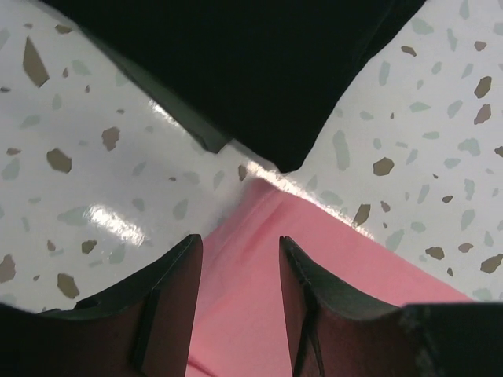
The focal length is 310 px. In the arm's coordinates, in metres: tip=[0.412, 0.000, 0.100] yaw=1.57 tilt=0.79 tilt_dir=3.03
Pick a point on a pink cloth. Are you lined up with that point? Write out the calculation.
Pink cloth: at (240, 331)
Spot straight below the gripper: (230, 216)
Gap right in the image ≈ 0.008 m
Gap up in the image ≈ -0.094 m
Image right, in the arm's axes = (cos(yaw), sin(yaw)) = (cos(1.57), sin(1.57)) = (0.001, 1.000)
Image up, in the arm's axes = (-sin(yaw), cos(yaw)) = (-1.000, 0.001)
Move = gap right * image right + gap up * image up = 0.008 * (0.001, 1.000) + (-0.094) * (-1.000, 0.001) = (0.094, 0.008) m
New position = tip + move = (0.412, 0.000) + (0.094, 0.008) = (0.506, 0.008) m
Length of the move = sqrt(0.094^2 + 0.008^2) = 0.094 m
Lined up (within 0.02 m)? 0.094 >= 0.02, so no
